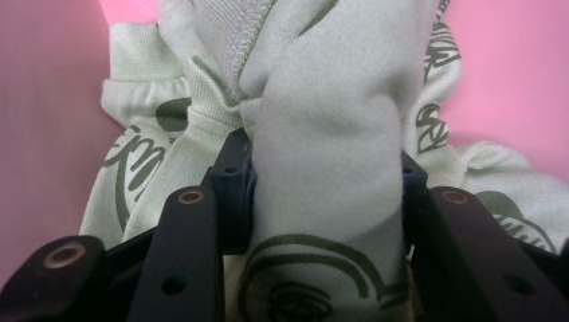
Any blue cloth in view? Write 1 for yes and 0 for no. 0
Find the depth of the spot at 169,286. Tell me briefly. 5.2 cm or so.
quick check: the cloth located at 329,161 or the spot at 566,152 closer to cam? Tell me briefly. The cloth located at 329,161 sits closer.
